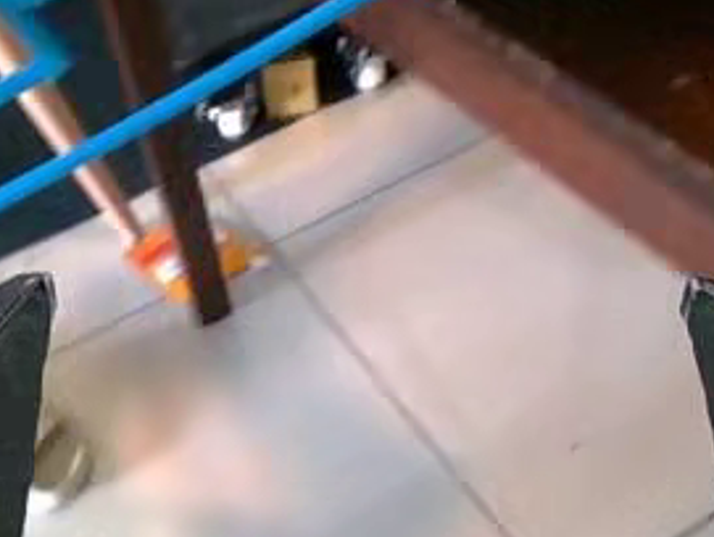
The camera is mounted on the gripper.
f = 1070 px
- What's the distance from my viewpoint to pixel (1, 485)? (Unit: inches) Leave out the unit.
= 3.5
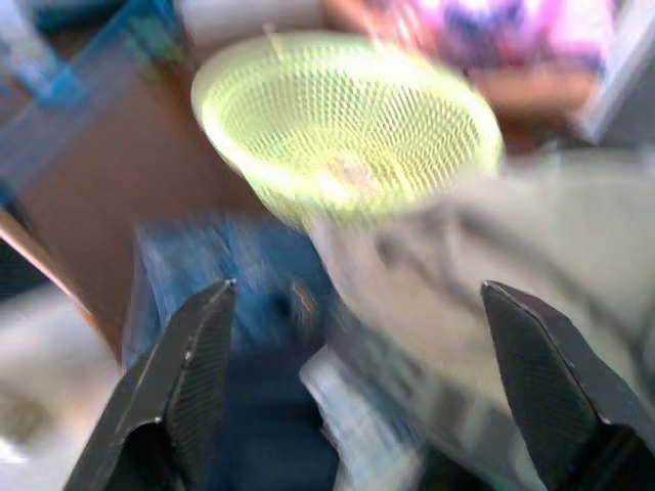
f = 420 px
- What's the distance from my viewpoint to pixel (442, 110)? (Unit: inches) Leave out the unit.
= 18.4
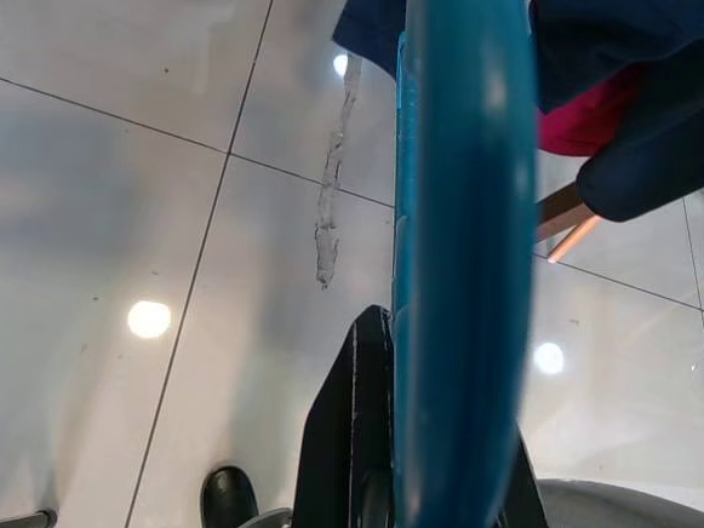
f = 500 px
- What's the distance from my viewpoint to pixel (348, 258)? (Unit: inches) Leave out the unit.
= 32.6
